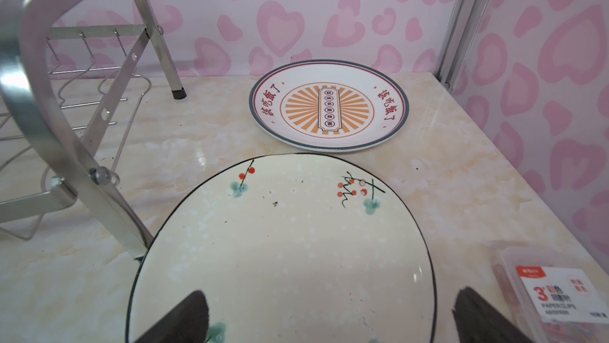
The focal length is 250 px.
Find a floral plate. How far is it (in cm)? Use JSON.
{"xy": [284, 246], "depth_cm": 20.1}
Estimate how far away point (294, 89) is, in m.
0.361
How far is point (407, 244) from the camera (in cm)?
19.6
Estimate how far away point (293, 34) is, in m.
0.401
